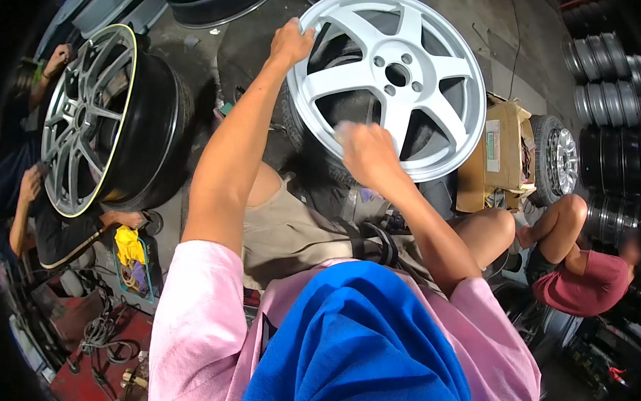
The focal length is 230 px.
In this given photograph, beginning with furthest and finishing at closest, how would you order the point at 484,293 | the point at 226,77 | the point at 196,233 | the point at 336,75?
the point at 226,77
the point at 336,75
the point at 484,293
the point at 196,233

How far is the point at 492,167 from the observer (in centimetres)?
60.8

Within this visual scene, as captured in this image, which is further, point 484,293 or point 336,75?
point 336,75

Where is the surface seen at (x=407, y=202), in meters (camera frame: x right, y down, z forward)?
(0.118, 0.003, 0.293)

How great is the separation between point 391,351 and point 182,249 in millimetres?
207

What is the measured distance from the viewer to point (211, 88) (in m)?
0.677

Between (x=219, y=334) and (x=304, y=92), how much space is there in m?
0.386

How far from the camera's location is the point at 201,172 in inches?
9.07

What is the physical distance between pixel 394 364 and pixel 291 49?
41.8 cm

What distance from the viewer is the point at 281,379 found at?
13.3 centimetres

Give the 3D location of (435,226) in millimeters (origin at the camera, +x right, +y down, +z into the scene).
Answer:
(162, 36, 288)

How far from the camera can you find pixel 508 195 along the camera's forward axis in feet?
2.460

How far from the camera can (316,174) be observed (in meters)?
0.742

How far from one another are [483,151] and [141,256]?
1378mm

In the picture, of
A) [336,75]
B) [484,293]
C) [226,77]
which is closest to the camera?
[484,293]

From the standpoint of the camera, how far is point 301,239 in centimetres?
40.4

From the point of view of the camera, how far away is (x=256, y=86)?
10.97 inches

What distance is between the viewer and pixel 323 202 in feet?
2.492

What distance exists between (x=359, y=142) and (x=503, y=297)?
1254 mm

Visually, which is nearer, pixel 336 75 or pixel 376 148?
pixel 376 148

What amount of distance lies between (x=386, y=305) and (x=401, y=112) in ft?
1.105

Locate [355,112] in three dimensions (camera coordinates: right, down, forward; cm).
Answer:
(11.6, -30.4, 72.6)
